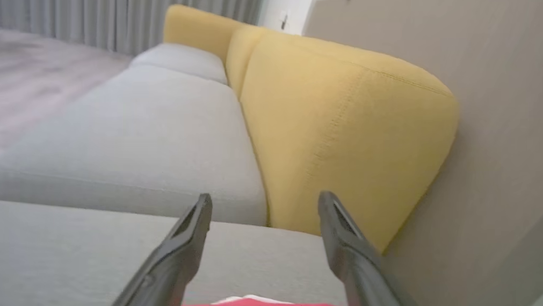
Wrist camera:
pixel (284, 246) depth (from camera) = 42.3cm
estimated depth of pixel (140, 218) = 38.8cm
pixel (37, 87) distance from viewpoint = 158.4cm
